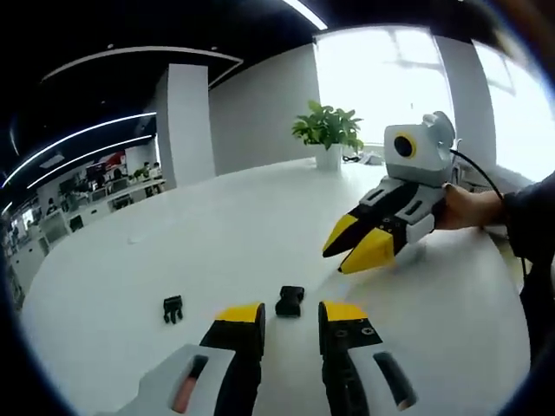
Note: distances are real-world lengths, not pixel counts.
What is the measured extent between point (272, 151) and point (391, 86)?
1.965 meters

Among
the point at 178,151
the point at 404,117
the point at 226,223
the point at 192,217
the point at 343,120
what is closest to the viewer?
the point at 226,223

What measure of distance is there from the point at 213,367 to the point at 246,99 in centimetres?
324.9

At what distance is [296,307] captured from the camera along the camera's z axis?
125 millimetres

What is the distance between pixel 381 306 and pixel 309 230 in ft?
0.511

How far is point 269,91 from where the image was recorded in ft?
7.586

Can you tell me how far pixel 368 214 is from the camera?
168mm

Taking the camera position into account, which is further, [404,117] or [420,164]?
[404,117]

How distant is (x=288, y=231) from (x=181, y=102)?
2990 millimetres

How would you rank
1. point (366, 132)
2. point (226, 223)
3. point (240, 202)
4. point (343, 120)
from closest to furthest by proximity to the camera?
point (226, 223) → point (240, 202) → point (343, 120) → point (366, 132)

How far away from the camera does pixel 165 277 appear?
17.0 centimetres

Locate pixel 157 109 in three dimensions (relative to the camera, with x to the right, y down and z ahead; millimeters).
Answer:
(-2146, -1814, 2111)

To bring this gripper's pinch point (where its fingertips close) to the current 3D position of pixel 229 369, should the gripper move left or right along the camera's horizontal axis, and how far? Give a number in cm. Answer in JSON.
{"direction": "left", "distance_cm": 1.8}

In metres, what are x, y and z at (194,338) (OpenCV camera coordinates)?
(-0.067, 0.089, 0.103)

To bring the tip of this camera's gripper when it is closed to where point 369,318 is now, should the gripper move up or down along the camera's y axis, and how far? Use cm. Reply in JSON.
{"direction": "down", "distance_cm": 2.4}

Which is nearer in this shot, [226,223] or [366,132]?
[226,223]

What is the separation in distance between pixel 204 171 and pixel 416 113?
3185mm

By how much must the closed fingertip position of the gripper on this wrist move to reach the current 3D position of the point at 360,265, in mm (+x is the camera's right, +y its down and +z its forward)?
(61, -13, 7)

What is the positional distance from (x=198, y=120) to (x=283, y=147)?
1.482 m

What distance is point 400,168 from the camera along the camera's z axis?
173mm

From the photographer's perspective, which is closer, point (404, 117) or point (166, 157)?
point (404, 117)

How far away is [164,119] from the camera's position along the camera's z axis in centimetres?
205.5

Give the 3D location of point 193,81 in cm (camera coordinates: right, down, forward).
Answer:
(-147.6, -218.8, 207.2)

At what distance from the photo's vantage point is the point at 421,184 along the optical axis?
15.9cm

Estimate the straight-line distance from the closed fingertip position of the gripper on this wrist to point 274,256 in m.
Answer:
0.080

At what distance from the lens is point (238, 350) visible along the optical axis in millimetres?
60

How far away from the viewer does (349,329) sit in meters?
0.073
